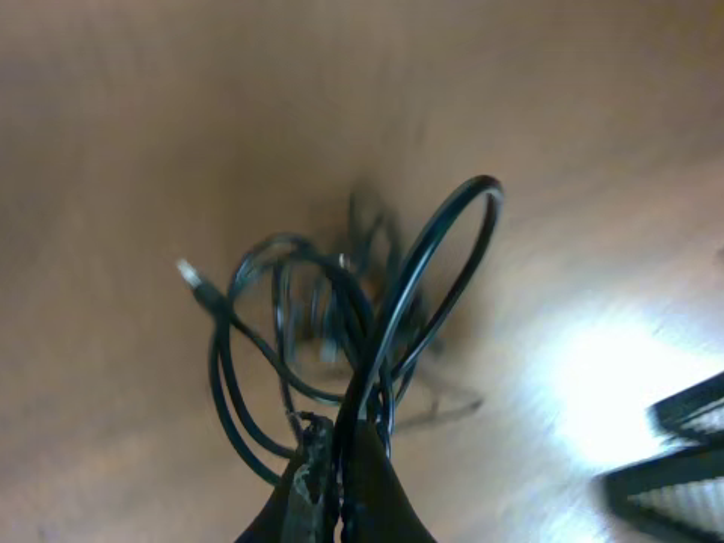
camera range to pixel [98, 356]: 32.6 centimeters.
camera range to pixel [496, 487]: 36.8 centimeters.
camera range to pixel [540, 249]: 38.7 centimeters.
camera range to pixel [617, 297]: 39.7 centimeters.
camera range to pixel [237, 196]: 34.9 centimeters.
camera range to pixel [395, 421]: 35.4 centimeters.
